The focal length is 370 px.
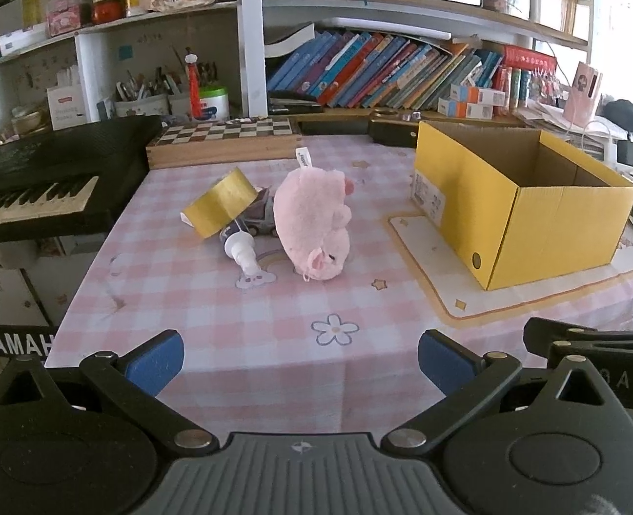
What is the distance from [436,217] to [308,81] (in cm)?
52.7

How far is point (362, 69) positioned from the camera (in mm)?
794

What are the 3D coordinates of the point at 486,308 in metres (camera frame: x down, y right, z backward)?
(0.052, 0.172, -0.339)

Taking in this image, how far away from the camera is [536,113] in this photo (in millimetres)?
766

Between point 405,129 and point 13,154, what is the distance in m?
0.904

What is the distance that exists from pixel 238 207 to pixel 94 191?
0.310 m

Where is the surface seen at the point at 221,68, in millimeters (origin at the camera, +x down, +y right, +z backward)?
(-522, -260, -893)

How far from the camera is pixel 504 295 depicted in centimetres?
35.3

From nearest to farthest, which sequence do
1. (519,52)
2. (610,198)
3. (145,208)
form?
(610,198)
(145,208)
(519,52)

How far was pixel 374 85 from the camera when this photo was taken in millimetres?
822

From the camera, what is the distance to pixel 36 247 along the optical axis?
88.8cm

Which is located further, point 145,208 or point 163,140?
point 163,140

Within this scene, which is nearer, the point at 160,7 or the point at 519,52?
the point at 160,7

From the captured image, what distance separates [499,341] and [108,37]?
110.5 centimetres

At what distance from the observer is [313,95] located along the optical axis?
81.4 centimetres

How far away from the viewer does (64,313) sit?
1.058 meters

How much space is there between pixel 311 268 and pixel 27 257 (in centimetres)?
105.5

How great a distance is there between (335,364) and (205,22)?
0.968 m

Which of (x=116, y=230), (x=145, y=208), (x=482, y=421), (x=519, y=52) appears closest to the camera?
(x=482, y=421)

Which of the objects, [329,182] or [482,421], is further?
[329,182]

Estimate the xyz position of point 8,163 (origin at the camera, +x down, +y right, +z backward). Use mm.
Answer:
(-213, -710, -600)

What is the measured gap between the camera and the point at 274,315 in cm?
33.3

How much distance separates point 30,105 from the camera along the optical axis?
777 millimetres
